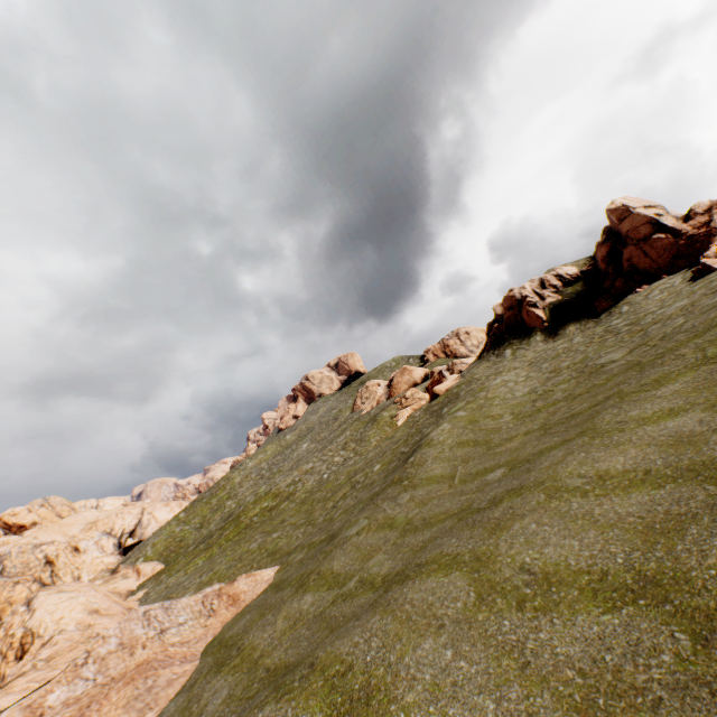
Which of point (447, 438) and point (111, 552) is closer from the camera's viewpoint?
point (447, 438)

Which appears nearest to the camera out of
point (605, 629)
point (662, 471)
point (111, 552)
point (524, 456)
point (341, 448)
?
point (605, 629)

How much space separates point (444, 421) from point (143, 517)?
82.1 meters

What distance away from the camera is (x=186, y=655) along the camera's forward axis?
1301 cm

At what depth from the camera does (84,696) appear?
1172 centimetres

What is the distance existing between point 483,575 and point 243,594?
1548 centimetres

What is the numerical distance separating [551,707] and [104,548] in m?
90.9

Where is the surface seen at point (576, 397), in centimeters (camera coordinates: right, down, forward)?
(983, 174, 1617)

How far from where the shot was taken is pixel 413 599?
6.81 metres

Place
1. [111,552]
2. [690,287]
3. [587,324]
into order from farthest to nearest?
1. [111,552]
2. [587,324]
3. [690,287]

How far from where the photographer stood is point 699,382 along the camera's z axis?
9961 millimetres

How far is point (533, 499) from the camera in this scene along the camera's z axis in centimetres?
830

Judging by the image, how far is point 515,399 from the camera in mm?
21672

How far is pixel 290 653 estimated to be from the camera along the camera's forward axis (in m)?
8.80

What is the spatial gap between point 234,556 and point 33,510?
8275 centimetres

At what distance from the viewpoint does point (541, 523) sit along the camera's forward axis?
287 inches

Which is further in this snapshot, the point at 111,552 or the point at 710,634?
the point at 111,552

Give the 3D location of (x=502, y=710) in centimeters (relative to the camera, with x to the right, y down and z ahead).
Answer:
(171, 418, 425)

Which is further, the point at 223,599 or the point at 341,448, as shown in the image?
the point at 341,448

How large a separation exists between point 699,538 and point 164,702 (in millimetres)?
13871

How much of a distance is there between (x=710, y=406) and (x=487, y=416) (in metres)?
12.6

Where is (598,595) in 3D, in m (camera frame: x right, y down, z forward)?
(3.41, 3.36, 5.09)

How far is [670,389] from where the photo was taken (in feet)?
35.0
